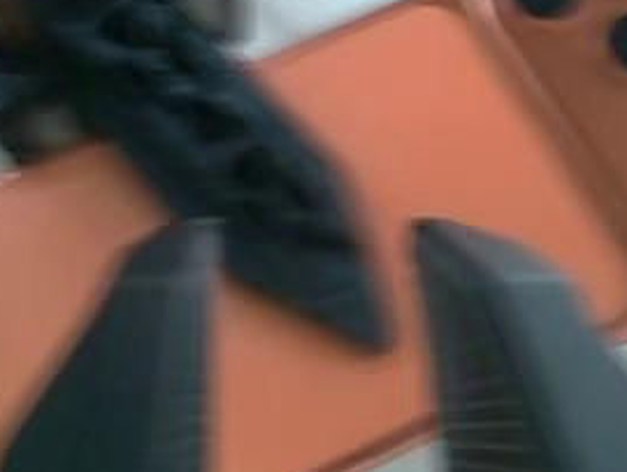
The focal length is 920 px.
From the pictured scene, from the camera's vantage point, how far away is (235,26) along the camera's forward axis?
0.191 metres

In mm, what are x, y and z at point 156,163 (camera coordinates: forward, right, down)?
(159, -28, -13)

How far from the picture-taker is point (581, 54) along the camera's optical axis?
0.174m

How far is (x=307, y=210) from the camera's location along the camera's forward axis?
154mm

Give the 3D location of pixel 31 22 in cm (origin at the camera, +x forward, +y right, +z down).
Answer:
(16.0, -5.1, -3.9)

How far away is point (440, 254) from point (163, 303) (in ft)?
0.093

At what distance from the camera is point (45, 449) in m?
0.064

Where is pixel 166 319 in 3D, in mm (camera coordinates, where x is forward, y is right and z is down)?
(76, -12, 7)

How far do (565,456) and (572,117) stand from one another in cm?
11.8

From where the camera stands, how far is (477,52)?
0.176 metres

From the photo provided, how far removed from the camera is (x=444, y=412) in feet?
0.283

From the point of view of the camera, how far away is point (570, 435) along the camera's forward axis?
0.065 meters

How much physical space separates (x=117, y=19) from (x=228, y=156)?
3.4 centimetres

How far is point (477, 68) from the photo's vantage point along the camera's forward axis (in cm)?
17.5

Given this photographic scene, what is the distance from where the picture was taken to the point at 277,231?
15.5 cm
